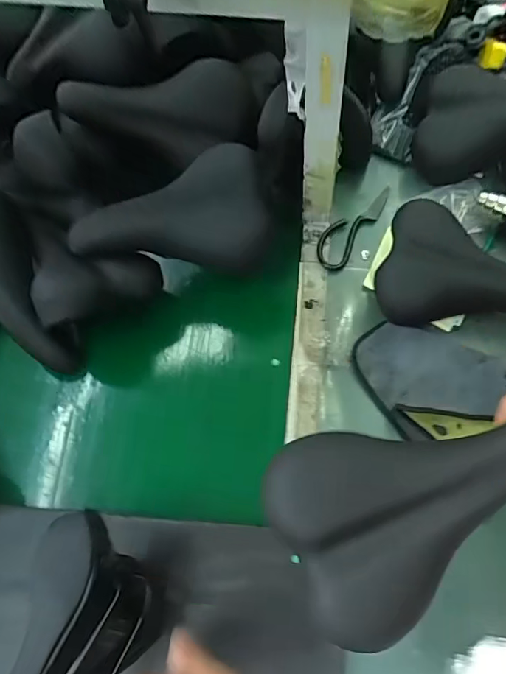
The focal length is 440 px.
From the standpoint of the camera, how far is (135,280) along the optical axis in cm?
60.0

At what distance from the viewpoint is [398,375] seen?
0.578 meters

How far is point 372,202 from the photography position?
740 mm

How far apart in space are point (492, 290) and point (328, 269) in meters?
0.226

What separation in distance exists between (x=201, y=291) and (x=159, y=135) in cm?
20.1

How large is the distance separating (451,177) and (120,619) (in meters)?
0.768

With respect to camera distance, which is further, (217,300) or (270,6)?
(217,300)

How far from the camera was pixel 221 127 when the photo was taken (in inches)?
26.74

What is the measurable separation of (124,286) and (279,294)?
295 mm

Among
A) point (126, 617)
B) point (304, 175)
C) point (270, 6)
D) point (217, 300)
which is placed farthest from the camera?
point (217, 300)

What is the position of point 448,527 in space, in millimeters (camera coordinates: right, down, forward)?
(140, 136, 280)

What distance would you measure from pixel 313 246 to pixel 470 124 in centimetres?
27.4

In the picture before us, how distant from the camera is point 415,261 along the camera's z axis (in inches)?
22.36

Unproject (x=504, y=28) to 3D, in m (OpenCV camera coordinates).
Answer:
(0.431, -0.499, 0.838)

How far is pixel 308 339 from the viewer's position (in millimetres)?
624

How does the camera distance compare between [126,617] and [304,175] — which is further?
[304,175]

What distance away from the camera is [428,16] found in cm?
47.5

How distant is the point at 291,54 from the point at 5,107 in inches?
15.09

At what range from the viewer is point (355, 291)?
2.176 feet

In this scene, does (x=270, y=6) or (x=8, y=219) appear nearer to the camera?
(x=270, y=6)

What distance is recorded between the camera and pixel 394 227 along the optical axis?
1.996 ft

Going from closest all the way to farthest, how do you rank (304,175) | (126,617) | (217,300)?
(126,617) → (304,175) → (217,300)

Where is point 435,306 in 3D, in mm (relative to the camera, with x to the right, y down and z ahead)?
(250, -36, 596)
